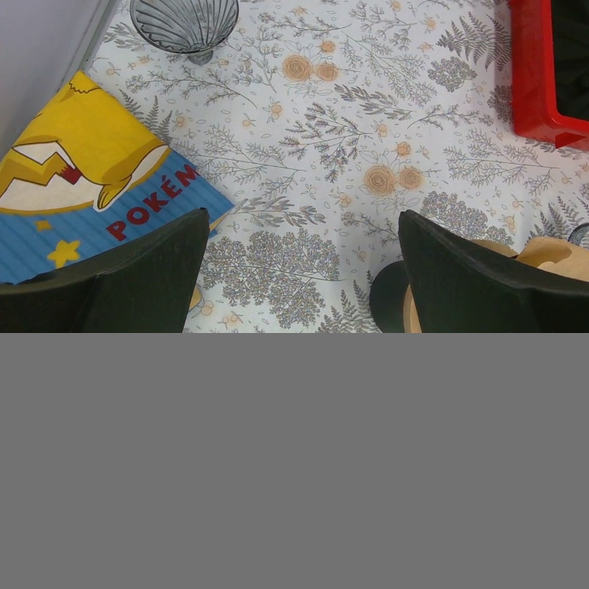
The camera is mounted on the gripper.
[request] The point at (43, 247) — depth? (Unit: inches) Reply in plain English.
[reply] The depth at the point at (43, 247) is 12.3 inches.
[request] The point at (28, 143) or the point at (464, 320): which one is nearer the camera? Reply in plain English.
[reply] From the camera's viewpoint, the closer of the point at (28, 143) and the point at (464, 320) is the point at (464, 320).
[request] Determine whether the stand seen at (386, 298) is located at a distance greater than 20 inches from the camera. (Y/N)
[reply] N
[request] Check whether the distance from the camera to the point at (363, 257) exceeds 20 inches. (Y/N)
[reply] N
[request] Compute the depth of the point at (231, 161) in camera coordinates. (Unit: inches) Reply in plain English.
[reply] Seen from the camera, the point at (231, 161) lies at a depth of 15.7 inches.
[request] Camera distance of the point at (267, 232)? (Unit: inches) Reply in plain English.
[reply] In camera coordinates, the point at (267, 232) has a depth of 14.9 inches.
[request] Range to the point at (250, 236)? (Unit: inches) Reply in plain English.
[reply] Seen from the camera, the point at (250, 236) lies at a depth of 14.8 inches.
